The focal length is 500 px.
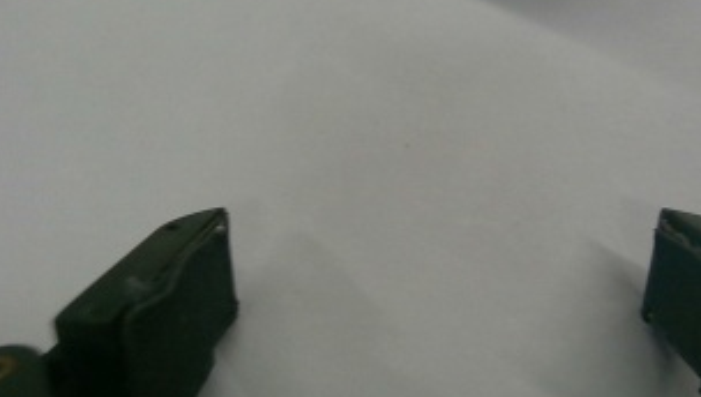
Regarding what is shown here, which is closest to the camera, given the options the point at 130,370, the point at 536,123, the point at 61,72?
the point at 130,370

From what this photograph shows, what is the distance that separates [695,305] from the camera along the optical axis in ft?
0.23

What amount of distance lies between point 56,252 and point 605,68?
0.14 metres

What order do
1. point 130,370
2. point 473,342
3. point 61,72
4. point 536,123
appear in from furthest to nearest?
point 61,72
point 536,123
point 473,342
point 130,370

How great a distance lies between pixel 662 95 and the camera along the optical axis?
0.12 meters

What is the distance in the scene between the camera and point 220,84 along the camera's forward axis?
134 millimetres

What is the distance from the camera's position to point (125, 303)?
0.209 ft

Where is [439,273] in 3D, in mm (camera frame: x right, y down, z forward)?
(19, 16, 103)

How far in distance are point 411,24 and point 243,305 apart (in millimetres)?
87

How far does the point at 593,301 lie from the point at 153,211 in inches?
3.83

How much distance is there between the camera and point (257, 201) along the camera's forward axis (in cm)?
11.6

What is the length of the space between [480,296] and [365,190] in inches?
1.37

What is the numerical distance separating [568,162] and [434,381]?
2.32 inches

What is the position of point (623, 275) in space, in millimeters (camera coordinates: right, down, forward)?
(57, 16, 99)

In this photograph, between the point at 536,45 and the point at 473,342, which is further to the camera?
the point at 536,45

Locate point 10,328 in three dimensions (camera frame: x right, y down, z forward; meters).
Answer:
(-0.068, 0.026, 0.107)

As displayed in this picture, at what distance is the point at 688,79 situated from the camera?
0.399 feet

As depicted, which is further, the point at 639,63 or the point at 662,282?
the point at 639,63

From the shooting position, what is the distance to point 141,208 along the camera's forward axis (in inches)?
4.63

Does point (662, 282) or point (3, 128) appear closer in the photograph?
point (662, 282)

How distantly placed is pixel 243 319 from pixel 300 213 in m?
0.03

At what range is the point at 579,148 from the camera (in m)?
0.11

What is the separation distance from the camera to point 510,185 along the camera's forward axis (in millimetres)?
112
